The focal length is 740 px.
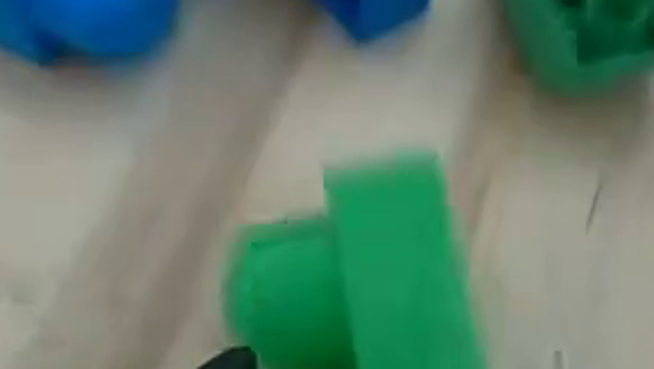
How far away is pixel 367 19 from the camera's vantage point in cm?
15.9

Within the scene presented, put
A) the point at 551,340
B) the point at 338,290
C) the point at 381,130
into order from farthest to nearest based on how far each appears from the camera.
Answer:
the point at 381,130 > the point at 551,340 > the point at 338,290

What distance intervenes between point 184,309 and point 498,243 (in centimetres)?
6.5

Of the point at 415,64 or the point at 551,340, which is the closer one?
the point at 551,340

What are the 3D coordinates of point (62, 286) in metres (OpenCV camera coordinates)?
(-0.052, 0.020, 0.150)

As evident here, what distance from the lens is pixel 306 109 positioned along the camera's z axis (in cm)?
16.6

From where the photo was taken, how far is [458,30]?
176 mm

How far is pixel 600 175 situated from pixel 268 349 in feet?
0.27

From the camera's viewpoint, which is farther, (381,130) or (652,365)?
(381,130)

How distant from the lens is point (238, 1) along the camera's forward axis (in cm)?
18.0

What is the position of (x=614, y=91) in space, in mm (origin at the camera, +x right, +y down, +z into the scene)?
(67, -22, 167)

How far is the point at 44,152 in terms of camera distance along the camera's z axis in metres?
0.16

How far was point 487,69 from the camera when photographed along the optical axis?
17.1 centimetres

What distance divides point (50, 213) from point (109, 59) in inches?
1.52

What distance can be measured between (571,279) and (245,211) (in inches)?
2.72

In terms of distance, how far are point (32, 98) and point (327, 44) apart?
66 millimetres

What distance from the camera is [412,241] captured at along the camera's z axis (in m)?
0.12

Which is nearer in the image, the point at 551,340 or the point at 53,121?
the point at 551,340

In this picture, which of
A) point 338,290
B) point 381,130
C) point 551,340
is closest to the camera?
point 338,290

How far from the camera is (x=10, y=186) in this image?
0.16 m

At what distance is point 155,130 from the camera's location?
165mm

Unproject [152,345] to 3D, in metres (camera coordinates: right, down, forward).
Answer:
(-0.033, 0.031, 0.143)
